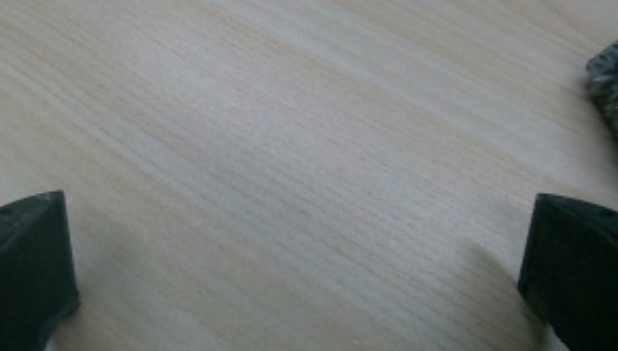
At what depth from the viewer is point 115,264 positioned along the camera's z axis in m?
0.096

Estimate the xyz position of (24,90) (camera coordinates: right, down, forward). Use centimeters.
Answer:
(-7.5, -2.2, 11.3)

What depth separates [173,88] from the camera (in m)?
0.118

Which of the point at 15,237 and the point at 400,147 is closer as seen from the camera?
the point at 15,237

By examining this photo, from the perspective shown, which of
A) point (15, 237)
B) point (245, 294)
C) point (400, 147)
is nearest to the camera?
point (15, 237)

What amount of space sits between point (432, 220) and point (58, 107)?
96 mm

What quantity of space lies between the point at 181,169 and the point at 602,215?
0.268 ft

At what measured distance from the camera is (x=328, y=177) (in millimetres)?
111

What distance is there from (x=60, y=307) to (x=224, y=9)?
0.303ft

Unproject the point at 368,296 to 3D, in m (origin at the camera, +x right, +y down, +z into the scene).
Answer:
(0.012, 0.025, 0.099)

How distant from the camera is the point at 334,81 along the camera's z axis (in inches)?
4.87

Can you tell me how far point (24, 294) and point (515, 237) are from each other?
99 millimetres

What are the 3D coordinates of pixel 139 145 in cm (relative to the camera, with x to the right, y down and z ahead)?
(-4.2, -0.7, 10.9)

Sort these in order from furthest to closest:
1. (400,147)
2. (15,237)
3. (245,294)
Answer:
(400,147) → (245,294) → (15,237)

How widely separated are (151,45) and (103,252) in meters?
0.059

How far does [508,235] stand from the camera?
4.28 inches

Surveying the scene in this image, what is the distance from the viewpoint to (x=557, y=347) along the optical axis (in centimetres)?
9.8

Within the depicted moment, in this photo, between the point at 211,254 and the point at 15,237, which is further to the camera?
the point at 211,254

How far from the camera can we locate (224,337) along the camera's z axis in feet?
0.301

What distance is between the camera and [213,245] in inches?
3.94

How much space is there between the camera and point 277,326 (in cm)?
9.4

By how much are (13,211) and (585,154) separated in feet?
0.413
